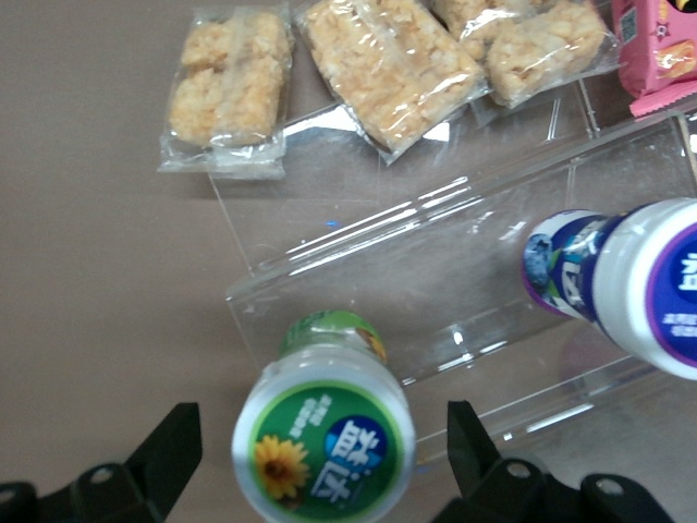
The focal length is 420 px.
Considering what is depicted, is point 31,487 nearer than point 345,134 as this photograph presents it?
Yes

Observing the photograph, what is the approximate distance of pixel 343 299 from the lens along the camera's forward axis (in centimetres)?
21.2

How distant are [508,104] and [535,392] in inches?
7.60

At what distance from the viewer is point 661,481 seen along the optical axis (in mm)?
299

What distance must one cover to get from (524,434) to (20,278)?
0.368 m

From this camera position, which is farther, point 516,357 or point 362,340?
point 516,357

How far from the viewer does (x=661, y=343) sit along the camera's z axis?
0.120 m

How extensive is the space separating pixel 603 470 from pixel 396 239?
244mm

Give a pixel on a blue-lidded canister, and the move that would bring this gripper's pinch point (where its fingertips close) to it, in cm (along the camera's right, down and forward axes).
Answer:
(653,288), offset (9.6, -4.6, -3.6)

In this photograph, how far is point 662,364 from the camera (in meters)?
0.122

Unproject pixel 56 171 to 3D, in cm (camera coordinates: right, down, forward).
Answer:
(-20.1, -6.1, 28.1)

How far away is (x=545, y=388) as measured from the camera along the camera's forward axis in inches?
11.45

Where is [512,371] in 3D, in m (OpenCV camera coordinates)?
(0.110, 0.075, 0.288)

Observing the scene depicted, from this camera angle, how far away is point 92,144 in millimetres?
280

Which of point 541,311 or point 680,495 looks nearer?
point 541,311

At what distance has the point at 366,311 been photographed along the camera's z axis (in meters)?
0.215

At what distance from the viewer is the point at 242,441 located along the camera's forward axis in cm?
12.1

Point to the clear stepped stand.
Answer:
(436,274)

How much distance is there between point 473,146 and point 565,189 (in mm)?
88

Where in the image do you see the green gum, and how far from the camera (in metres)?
(323, 449), 0.120 metres
